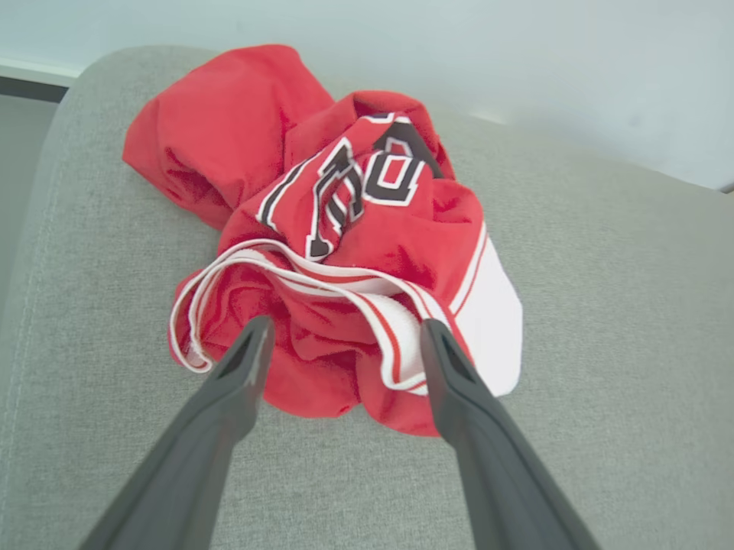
(1) Estimate depth: pixel <187, 246>. (Unit: meters)
Solution: 0.215
(2) distance camera pixel <18, 354>
(Unit: meters)
Solution: 0.165
(3) does the camera sit more than 0.1 metres from pixel <595, 244>
Solution: yes
(4) Camera-wise, pixel <644, 405> or pixel <547, 168>, which is closer?
Solution: pixel <644, 405>
(5) Of pixel <560, 63> and pixel <569, 477>, which one is farther from the camera?
Solution: pixel <560, 63>
(6) Let me check the distance from pixel <644, 405> to pixel <560, 63>. (Unit: meters)
Solution: 0.471
